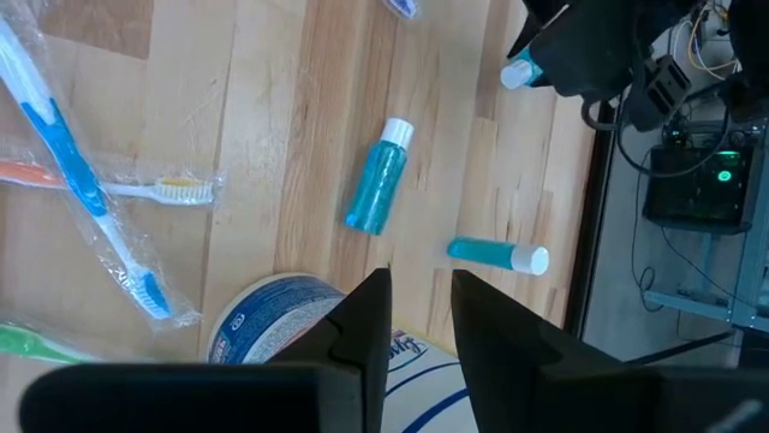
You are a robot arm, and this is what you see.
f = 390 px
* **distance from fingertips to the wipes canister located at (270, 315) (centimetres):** 13.5
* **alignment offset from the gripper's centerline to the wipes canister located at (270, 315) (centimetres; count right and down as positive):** (-7.4, 7.1)
